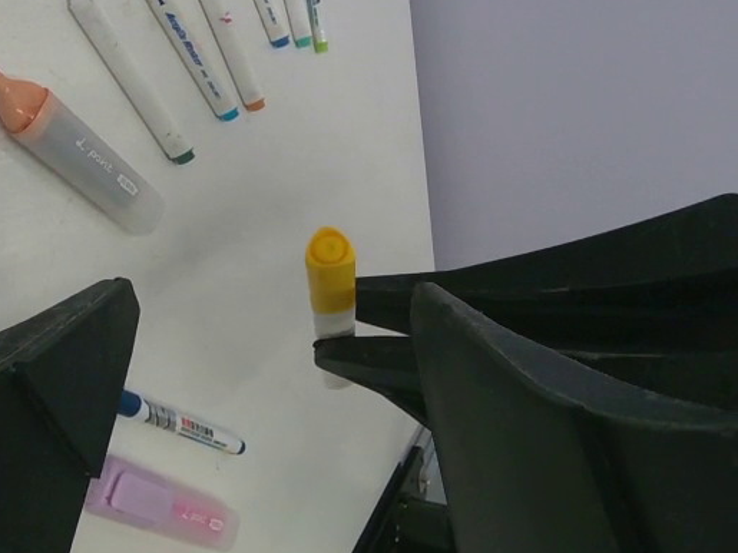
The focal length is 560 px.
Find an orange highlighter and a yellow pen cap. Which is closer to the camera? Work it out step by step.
Orange highlighter: pixel (35, 116), depth ≈ 20.8 cm
Yellow pen cap: pixel (331, 254), depth ≈ 13.8 cm
Comparison: 13.8 < 20.8
Answer: yellow pen cap
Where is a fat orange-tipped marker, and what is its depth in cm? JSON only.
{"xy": [219, 17], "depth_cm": 31.9}
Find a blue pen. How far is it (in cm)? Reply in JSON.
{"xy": [136, 407], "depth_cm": 25.8}
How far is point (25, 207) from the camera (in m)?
0.218
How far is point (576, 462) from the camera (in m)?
0.062
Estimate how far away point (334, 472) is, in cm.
45.8
